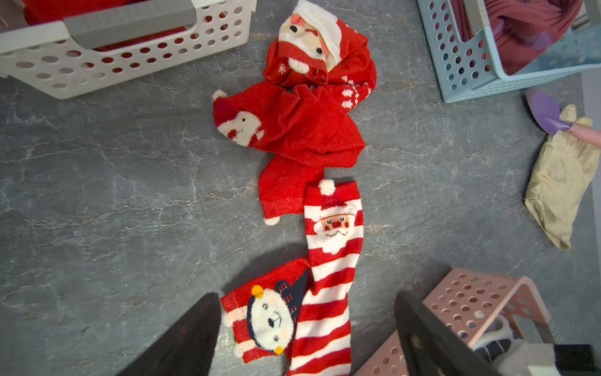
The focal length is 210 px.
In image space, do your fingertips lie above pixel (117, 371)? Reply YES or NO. YES.
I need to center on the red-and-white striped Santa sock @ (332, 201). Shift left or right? right
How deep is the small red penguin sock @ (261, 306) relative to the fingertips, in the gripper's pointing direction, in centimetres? The small red penguin sock @ (261, 306): 7.9 cm.
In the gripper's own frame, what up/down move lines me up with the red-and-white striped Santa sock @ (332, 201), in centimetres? The gripper should go 4.4 cm down.
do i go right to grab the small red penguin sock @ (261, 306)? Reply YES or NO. NO
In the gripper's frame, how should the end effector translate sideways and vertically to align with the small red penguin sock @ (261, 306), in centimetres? Move 4.2 cm left and 11.3 cm down.
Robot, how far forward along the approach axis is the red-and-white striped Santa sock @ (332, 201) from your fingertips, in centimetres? Close to 15.8 cm.
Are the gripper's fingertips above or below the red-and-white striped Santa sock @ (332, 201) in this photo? In the photo, the gripper's fingertips are below the red-and-white striped Santa sock @ (332, 201).
